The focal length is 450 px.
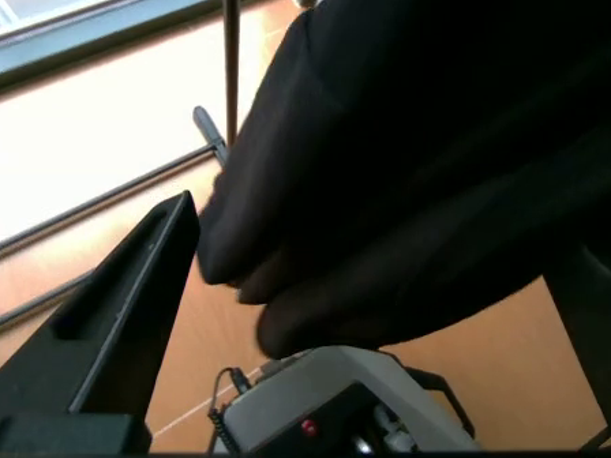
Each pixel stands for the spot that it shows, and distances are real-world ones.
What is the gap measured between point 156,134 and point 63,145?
224mm

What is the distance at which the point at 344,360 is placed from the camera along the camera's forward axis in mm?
929

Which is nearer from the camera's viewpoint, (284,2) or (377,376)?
(377,376)

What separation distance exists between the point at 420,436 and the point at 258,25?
1.171m

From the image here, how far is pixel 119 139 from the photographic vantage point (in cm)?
118.4

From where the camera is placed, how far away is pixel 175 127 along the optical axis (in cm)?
121.7

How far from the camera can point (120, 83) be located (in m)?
1.217

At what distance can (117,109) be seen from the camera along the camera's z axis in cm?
120.0

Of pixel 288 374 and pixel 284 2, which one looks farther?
pixel 284 2

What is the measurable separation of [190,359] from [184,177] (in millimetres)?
463

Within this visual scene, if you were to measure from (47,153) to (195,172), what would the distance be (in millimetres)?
360

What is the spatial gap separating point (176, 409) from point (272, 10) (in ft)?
3.722

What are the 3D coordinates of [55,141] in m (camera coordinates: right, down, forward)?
(-0.629, -0.222, 1.157)

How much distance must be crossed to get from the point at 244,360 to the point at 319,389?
28.5 centimetres

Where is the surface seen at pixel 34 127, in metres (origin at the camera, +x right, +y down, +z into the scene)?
(-0.678, -0.256, 1.156)

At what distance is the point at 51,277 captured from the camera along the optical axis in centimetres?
109.3

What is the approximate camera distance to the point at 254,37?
4.268ft

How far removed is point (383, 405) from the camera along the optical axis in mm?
982

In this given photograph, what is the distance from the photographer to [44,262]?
1100 millimetres

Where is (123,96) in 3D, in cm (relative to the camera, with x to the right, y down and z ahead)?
(-48.2, -35.4, 121.1)
